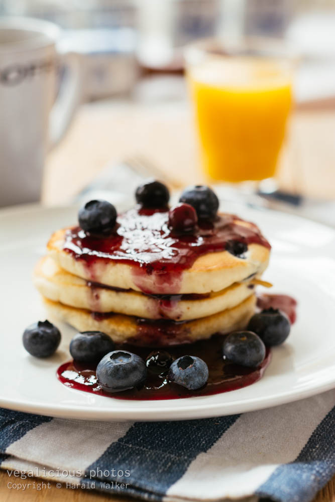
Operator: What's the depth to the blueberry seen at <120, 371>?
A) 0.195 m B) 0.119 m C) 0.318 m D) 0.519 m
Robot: C)
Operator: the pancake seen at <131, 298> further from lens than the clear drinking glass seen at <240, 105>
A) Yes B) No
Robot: B)
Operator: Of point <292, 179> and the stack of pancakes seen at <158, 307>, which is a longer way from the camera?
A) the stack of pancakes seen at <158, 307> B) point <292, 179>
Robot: B)
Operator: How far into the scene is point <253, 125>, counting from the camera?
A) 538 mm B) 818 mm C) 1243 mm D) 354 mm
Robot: A)
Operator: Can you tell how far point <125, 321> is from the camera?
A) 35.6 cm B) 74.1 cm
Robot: A)
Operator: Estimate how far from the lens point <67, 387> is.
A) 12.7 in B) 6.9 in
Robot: A)
